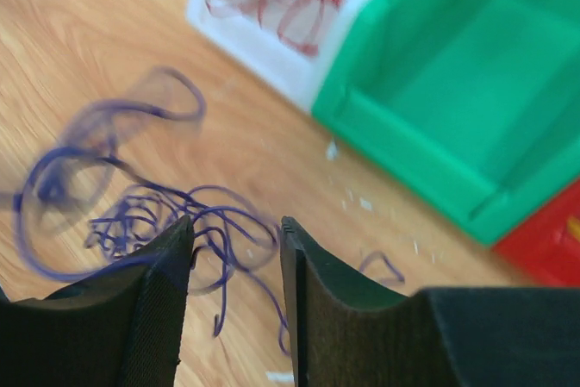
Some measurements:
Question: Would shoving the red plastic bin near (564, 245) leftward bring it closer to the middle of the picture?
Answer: yes

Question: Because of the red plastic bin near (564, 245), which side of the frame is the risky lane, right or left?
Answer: right

